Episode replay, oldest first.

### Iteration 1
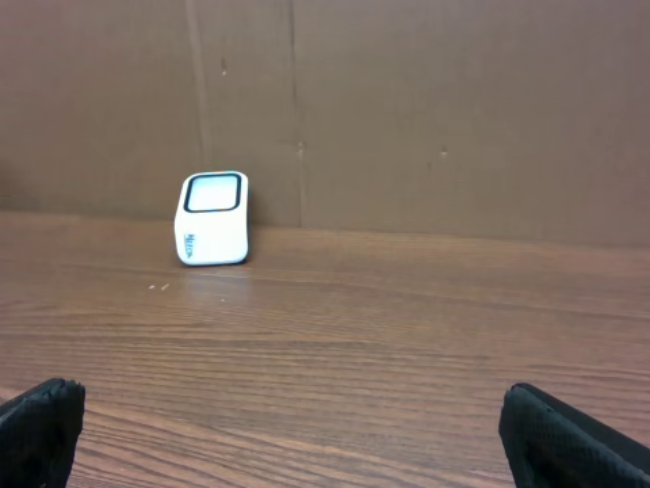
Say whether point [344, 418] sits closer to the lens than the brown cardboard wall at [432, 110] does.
yes

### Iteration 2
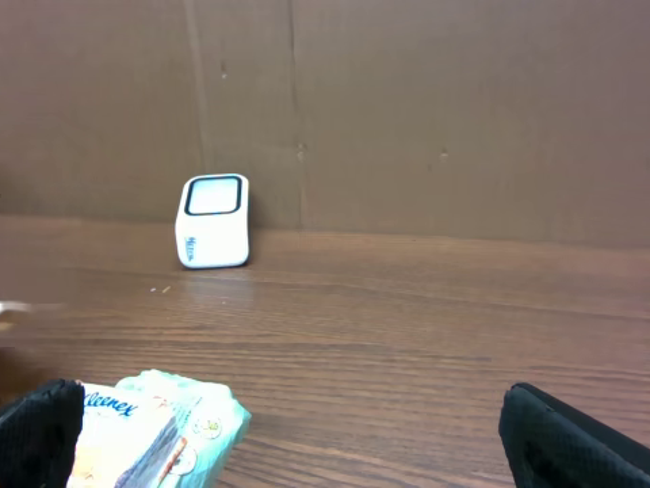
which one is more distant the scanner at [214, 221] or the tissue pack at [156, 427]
scanner
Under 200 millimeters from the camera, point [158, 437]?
yes

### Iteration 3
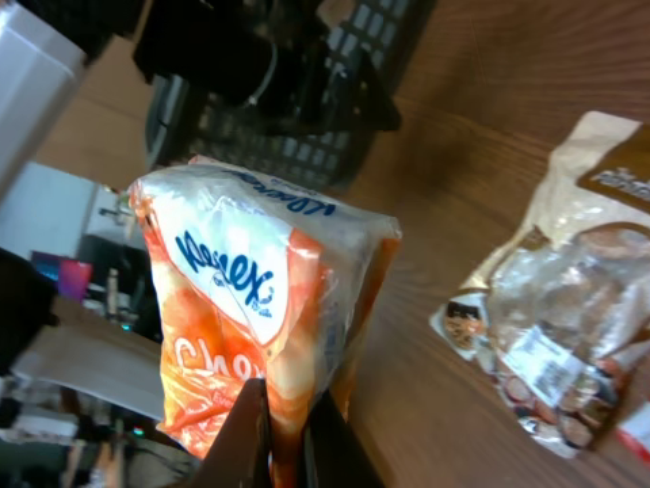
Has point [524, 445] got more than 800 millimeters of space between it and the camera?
no
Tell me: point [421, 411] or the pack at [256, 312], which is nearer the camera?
pack at [256, 312]
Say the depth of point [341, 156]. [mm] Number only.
620

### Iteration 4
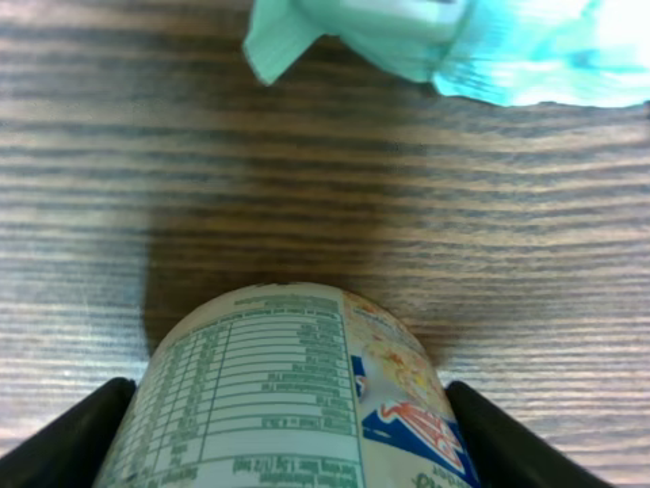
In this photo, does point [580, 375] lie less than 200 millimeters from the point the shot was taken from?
yes
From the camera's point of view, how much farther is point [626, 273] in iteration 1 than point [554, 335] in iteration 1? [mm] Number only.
104

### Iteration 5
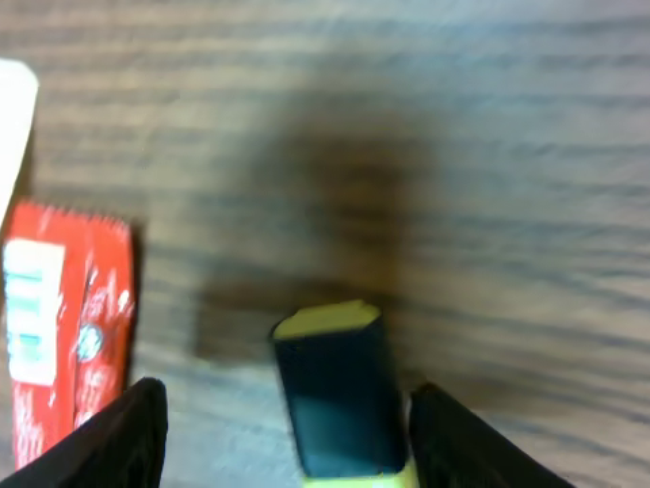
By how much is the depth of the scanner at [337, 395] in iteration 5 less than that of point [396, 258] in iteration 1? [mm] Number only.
473
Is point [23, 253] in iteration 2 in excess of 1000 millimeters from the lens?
no
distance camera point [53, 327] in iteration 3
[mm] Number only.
330
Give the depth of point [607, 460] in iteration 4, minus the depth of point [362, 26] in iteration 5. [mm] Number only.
31
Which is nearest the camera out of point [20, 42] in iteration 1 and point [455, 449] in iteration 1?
point [455, 449] in iteration 1
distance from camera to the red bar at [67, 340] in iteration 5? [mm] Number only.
101
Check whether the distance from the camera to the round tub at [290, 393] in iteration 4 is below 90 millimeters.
yes
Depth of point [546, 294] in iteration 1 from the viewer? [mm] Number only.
482
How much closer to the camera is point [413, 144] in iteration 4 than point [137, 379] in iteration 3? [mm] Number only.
301
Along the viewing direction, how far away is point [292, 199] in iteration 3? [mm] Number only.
97
